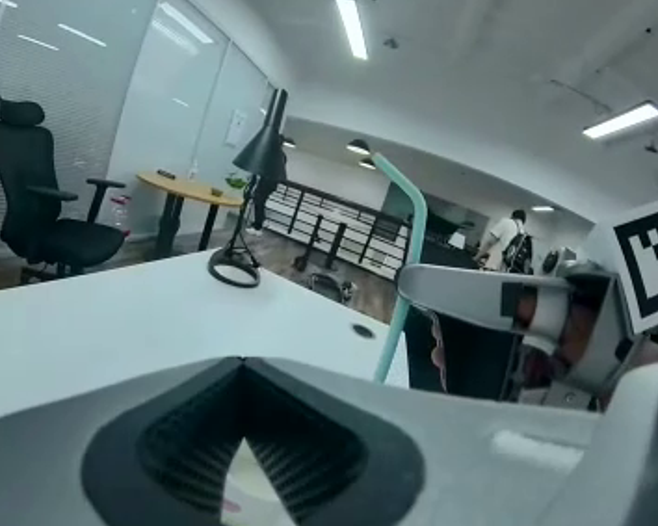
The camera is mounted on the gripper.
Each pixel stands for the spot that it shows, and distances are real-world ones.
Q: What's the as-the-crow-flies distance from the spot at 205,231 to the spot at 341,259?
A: 2.7 m
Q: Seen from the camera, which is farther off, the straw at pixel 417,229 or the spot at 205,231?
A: the spot at 205,231
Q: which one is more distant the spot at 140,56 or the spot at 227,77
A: the spot at 227,77
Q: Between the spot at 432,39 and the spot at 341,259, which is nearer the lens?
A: the spot at 432,39
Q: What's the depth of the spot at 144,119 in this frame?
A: 1.7 m
